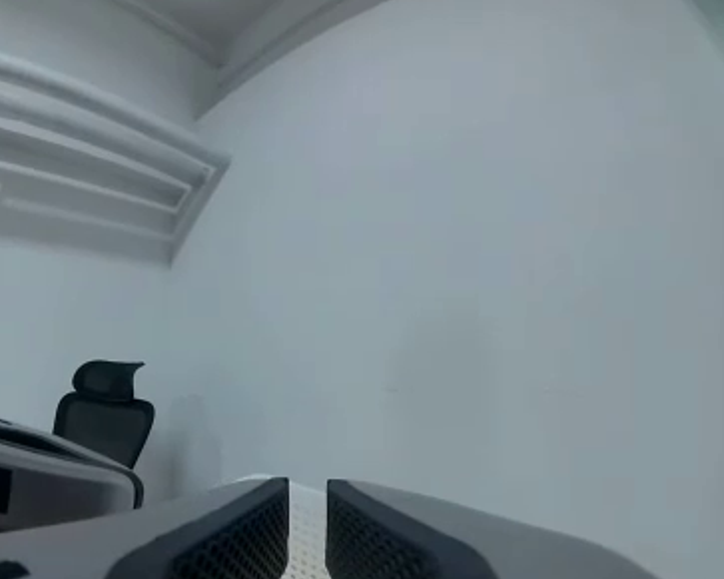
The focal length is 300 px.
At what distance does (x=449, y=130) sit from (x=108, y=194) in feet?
5.202

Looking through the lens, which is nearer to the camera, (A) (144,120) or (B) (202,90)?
(A) (144,120)

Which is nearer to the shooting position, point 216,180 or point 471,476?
point 471,476

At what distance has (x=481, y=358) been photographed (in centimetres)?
73.0

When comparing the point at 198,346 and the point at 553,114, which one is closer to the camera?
the point at 553,114

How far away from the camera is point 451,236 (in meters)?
0.815

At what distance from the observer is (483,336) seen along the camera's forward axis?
737 mm

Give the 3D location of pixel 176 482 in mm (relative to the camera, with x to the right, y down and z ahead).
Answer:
(-958, 1009, 1207)

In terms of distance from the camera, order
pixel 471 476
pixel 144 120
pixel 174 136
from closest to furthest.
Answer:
pixel 471 476
pixel 144 120
pixel 174 136

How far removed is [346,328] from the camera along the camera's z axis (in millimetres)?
912

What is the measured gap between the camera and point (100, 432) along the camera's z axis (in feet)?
2.454

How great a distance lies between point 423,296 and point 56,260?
1.586 metres

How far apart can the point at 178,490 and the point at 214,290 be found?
3.600ft

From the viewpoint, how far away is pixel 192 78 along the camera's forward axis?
5.137ft

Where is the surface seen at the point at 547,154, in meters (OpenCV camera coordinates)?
(0.486, -0.354, 0.726)

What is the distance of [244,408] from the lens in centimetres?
105.5

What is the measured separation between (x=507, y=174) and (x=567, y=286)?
32.0 centimetres

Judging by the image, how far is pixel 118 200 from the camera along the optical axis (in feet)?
4.189

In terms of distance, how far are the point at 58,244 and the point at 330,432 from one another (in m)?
1.492

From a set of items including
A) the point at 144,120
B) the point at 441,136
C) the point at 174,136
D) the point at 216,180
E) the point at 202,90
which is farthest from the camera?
the point at 202,90

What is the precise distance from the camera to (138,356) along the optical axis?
1.272 metres

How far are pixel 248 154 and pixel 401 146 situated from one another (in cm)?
73.3

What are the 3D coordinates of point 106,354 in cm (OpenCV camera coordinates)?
(-124.0, 29.1, 113.7)
